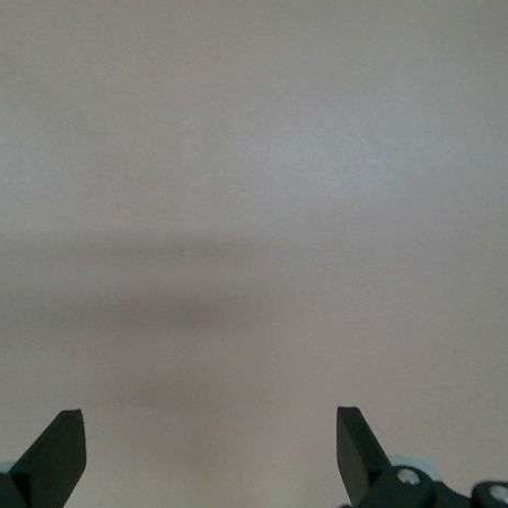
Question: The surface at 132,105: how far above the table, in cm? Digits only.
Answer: 0

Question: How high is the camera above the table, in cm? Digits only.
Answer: 62

